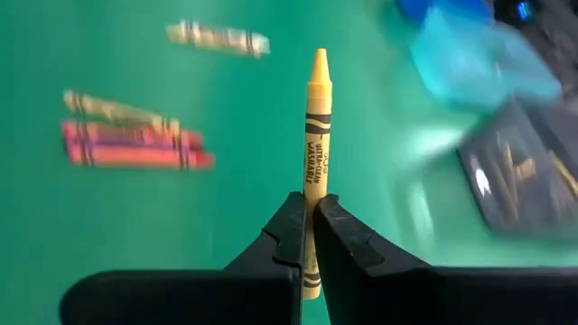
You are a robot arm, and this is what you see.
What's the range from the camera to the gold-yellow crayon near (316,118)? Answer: around 9.6 cm
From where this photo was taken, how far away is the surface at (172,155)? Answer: around 21.2 cm
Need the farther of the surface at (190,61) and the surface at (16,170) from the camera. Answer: the surface at (190,61)
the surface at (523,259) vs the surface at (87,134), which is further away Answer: the surface at (523,259)
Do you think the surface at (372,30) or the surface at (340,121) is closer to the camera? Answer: the surface at (340,121)
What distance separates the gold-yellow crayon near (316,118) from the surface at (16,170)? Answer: around 19.2 cm
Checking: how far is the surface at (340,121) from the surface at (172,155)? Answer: around 17.2 cm
